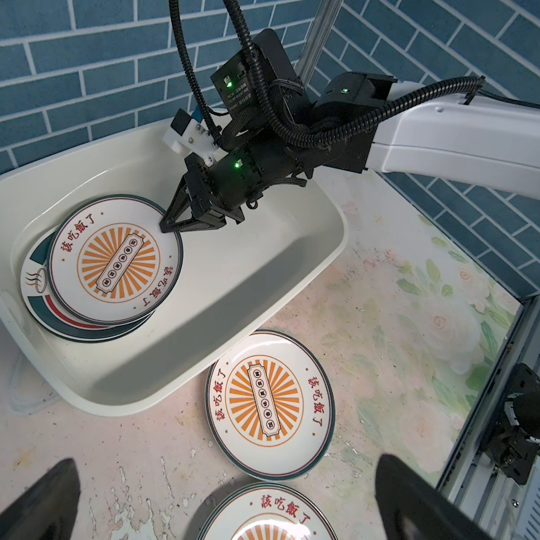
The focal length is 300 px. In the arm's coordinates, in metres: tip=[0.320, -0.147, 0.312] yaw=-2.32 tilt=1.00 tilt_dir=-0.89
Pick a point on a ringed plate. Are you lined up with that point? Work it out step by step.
Ringed plate: at (271, 413)
Going straight down, the gripper lands at: (164, 480)
Error right in the image ~ 0.136 m
Error up in the image ~ 0.072 m
Image right, in the arm's axes = (cos(yaw), sin(yaw)) = (cos(-2.32), sin(-2.32)) = (-0.681, -0.732)
Image up, in the arm's axes = (-sin(yaw), cos(yaw)) = (0.732, -0.681)
Move = error right * image right + error up * image up = 0.136 * (-0.681, -0.732) + 0.072 * (0.732, -0.681) = (-0.040, -0.149) m
Target = tip + move = (0.320, -0.147) + (-0.040, -0.149) = (0.280, -0.296) m
Distance to move = sqrt((-0.040)**2 + (-0.149)**2) = 0.154 m
Lined up (within 0.02 m)? 0.154 >= 0.02, so no
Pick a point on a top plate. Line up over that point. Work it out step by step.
Top plate: at (115, 261)
Going straight down, the gripper lands at: (164, 480)
Error right in the image ~ -0.090 m
Error up in the image ~ 0.241 m
Image right, in the arm's axes = (cos(yaw), sin(yaw)) = (cos(-2.32), sin(-2.32)) = (-0.681, -0.732)
Image up, in the arm's axes = (-sin(yaw), cos(yaw)) = (0.732, -0.681)
Move = error right * image right + error up * image up = -0.090 * (-0.681, -0.732) + 0.241 * (0.732, -0.681) = (0.238, -0.098) m
Target = tip + move = (0.320, -0.147) + (0.238, -0.098) = (0.558, -0.245) m
Distance to move = sqrt(0.238**2 + (-0.098)**2) = 0.257 m
Lined up before the move (within 0.02 m)? 0.257 >= 0.02, so no
